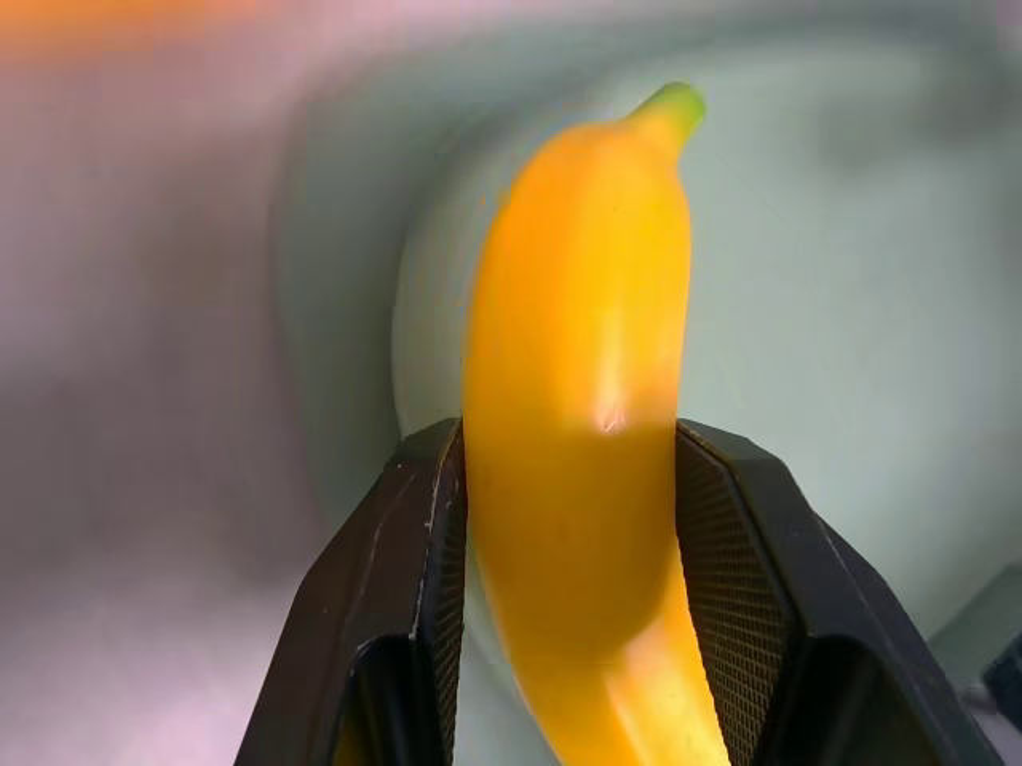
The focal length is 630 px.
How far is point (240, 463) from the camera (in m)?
0.12
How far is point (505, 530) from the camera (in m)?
0.09
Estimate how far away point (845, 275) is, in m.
0.20
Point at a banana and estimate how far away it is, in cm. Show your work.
Position in the image: (580, 299)
Edges: (465, 432), (674, 425)
Size in the image = √((674 − 465)² + (432 − 425)²) = 209 px
Real size ≈ 3.2 cm
Distance = focal length × real size ÷ size in the image = 630 × 3.2 ÷ 209 = 9.6 cm
